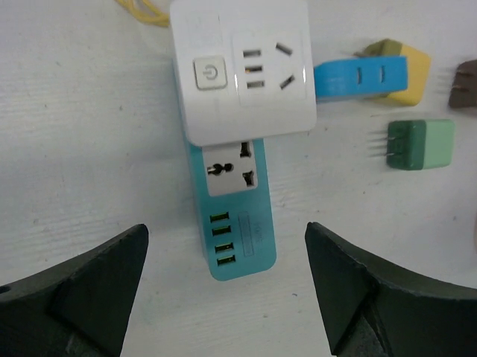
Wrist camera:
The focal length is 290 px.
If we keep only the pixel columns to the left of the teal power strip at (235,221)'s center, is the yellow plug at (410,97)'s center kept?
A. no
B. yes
A.
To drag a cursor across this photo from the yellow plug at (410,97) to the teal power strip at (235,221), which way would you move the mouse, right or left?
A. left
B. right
A.
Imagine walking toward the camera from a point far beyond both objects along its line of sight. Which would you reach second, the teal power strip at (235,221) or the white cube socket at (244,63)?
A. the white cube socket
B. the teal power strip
A.
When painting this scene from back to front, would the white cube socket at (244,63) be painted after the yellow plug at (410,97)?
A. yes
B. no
A.
